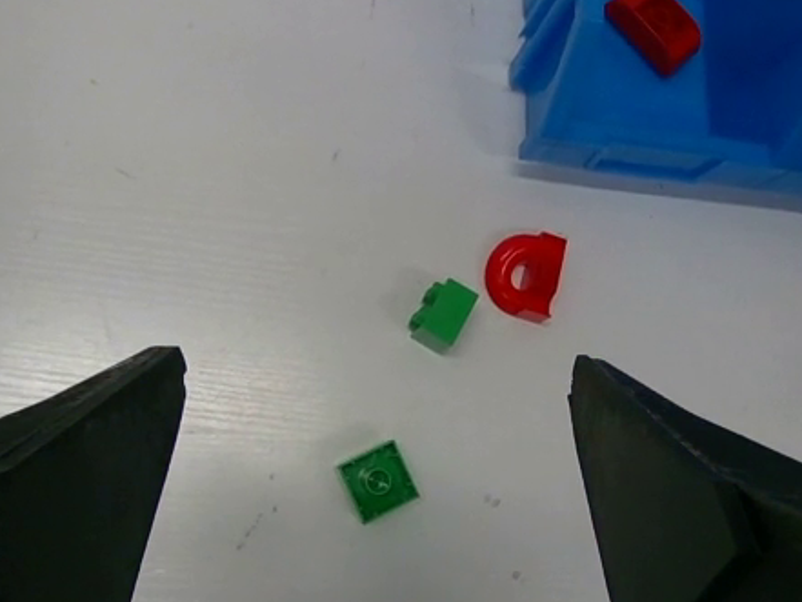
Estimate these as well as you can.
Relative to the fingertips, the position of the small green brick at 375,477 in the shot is lower.
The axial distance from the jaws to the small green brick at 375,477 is 7 centimetres.
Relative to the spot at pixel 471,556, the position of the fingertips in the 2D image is higher.
